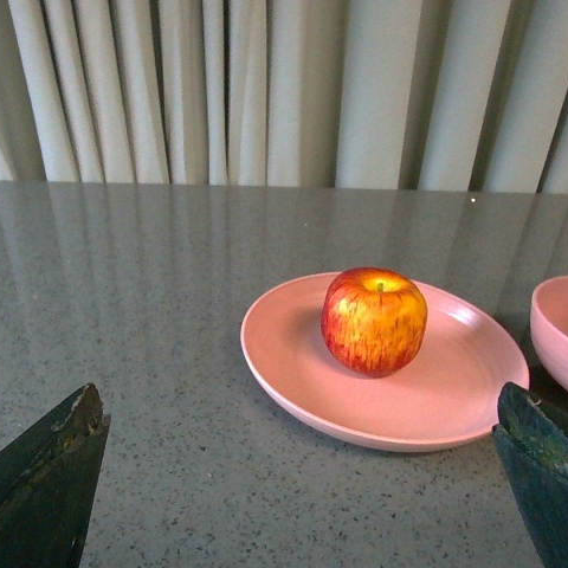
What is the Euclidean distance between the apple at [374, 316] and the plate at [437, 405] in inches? Looks like 2.9 inches.
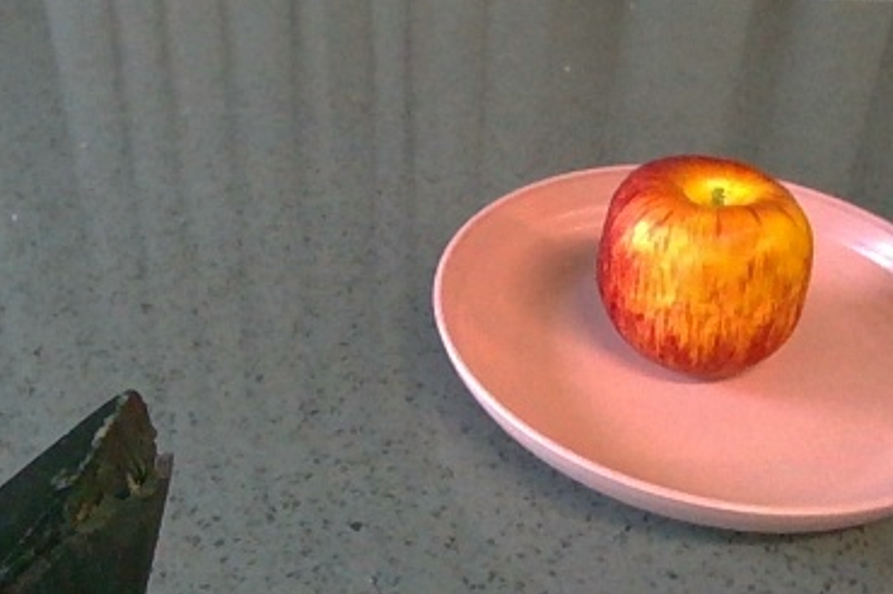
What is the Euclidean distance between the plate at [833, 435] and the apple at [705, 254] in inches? Looks like 3.0 inches.
